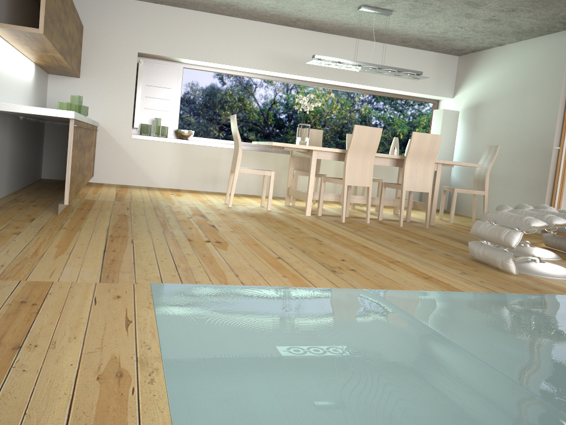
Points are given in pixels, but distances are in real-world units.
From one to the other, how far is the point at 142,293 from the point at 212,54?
5.56 m

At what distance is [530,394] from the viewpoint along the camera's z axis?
5.38 ft

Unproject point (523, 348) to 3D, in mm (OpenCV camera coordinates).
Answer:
(929, 527, 2062)

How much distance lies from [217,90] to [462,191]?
374 cm

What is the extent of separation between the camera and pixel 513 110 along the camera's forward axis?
7026 millimetres

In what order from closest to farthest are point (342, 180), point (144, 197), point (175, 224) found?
point (175, 224) < point (342, 180) < point (144, 197)

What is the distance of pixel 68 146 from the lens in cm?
397

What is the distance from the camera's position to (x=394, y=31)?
7.08m

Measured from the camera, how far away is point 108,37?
22.2ft

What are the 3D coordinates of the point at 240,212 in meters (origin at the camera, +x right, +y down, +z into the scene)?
(-0.44, 0.00, 5.38)

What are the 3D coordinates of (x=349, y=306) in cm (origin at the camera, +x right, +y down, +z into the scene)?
(30, 42, 239)

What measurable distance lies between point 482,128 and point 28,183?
20.0 ft

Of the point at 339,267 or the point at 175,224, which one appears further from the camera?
the point at 175,224

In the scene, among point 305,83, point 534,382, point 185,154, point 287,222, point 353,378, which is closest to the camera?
point 353,378

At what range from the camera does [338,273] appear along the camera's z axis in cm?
305

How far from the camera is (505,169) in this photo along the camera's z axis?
710cm

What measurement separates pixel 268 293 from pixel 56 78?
18.0ft

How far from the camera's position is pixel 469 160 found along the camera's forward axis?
25.8 feet

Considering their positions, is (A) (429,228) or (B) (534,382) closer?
(B) (534,382)

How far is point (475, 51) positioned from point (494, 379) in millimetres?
7127

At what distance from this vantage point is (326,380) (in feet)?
5.18

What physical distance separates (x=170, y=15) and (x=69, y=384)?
6440mm

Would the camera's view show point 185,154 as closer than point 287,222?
No
